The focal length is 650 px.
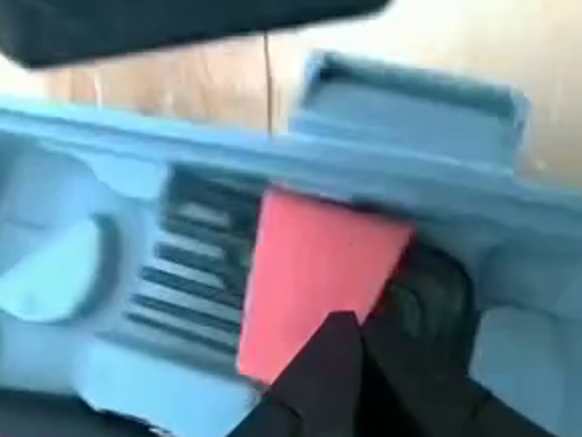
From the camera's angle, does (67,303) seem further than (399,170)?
Yes

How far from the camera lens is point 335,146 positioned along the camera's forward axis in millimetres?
117

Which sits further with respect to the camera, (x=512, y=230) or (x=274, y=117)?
(x=274, y=117)

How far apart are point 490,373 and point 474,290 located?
15mm

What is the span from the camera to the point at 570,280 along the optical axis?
4.70 inches

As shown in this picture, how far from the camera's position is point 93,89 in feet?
0.535

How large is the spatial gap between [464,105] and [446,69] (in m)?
0.027

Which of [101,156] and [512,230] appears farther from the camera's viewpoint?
[101,156]

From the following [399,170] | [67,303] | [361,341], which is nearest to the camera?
[361,341]

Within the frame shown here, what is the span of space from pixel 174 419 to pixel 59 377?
0.035 metres

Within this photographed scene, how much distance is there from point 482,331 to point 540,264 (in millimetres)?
16

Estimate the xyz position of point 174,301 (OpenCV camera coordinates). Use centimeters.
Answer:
(-2.4, 1.7, 13.2)

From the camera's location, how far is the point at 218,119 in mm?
152

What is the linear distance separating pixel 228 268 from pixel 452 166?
0.157 ft

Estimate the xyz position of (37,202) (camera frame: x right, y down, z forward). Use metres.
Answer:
(-0.059, -0.004, 0.153)

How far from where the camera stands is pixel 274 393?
0.243ft

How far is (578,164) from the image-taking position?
13.0 cm

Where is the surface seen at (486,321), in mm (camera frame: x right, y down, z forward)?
(36, 19, 122)

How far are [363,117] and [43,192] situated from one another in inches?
3.15

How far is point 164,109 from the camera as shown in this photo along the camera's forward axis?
0.514 ft

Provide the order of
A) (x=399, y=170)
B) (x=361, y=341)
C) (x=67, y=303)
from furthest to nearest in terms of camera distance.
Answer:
(x=67, y=303) → (x=399, y=170) → (x=361, y=341)

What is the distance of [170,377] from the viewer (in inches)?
5.01

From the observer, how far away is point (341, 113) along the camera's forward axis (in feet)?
0.392
